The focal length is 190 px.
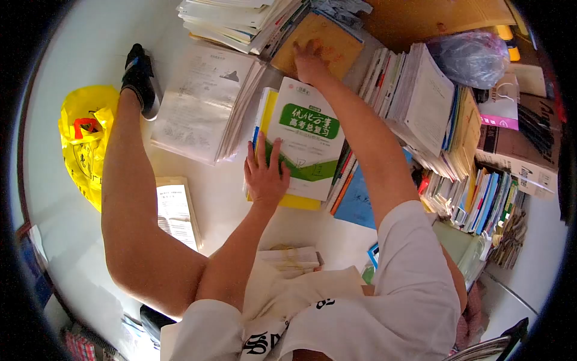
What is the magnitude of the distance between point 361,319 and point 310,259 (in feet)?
1.362

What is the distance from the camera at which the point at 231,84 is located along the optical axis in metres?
0.376

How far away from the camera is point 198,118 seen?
15.00 inches

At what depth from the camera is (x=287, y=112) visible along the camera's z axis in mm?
448

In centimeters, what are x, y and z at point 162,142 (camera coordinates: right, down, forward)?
(-32.6, -9.4, 37.3)

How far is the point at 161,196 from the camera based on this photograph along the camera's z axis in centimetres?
44.8

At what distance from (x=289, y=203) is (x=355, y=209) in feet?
0.681

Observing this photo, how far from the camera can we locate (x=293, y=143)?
18.46 inches

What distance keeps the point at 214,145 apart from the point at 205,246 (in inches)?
13.79

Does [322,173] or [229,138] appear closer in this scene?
[229,138]

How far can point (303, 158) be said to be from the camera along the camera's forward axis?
484 mm

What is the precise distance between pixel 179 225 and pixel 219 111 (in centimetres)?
37.5

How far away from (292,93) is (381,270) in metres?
0.433

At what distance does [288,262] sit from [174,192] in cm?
41.3

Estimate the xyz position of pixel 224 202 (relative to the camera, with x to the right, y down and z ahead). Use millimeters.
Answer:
(-204, 69, 525)

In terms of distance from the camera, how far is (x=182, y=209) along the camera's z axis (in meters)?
0.480

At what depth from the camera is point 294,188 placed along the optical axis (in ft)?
1.622

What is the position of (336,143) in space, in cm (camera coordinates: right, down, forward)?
(12.3, -10.1, 50.5)

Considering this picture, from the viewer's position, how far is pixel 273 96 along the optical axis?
1.397 feet
